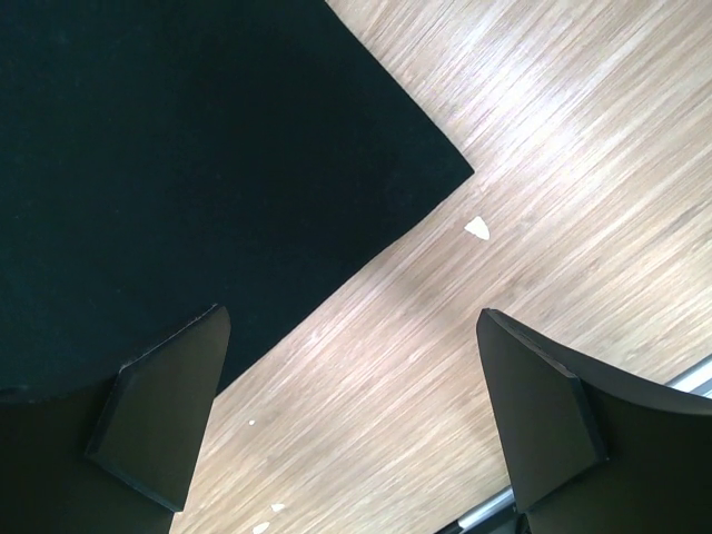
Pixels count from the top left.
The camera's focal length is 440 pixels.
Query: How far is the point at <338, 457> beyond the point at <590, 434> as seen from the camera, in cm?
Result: 21.4
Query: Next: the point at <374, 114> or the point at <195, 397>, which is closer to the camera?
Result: point at <195, 397>
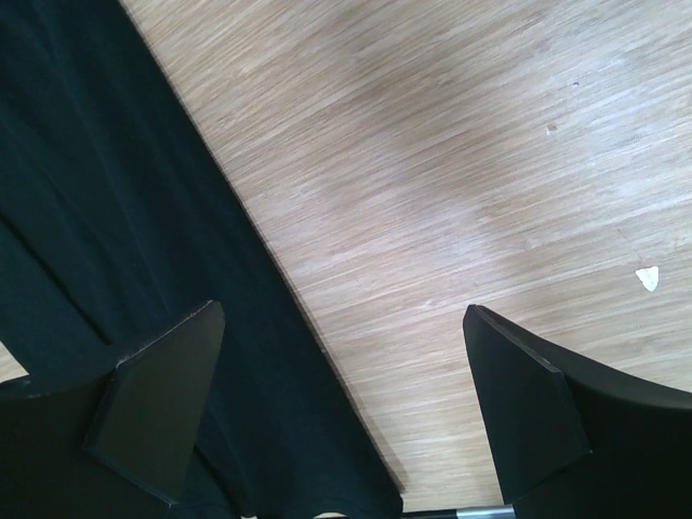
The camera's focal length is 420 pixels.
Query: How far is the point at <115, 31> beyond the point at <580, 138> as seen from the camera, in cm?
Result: 3.2
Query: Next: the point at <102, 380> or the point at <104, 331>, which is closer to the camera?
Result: point at <102, 380>
